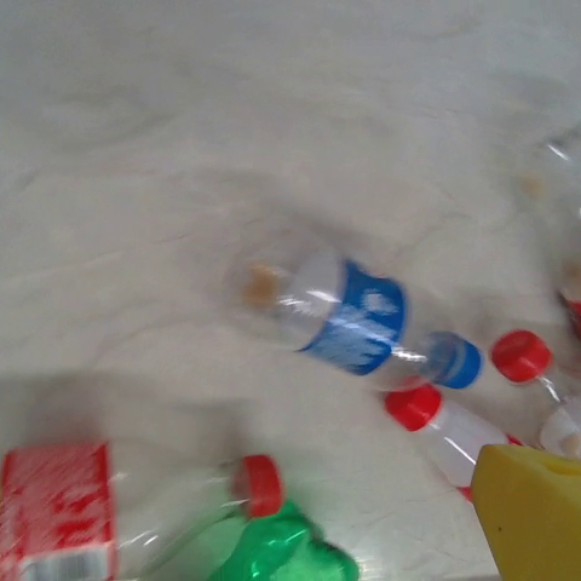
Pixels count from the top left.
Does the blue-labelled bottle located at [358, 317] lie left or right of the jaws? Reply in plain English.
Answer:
The side of the gripper that the blue-labelled bottle located at [358, 317] is on is the right.
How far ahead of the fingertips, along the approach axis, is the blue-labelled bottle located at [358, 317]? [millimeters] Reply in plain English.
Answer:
Along the gripper's pointing direction, the blue-labelled bottle located at [358, 317] lies ahead of the fingertips by 131 millimetres.
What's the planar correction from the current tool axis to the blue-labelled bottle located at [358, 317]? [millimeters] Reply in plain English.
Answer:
The alignment correction needed for the blue-labelled bottle located at [358, 317] in the gripper's own frame is 62 millimetres right and 39 millimetres down.
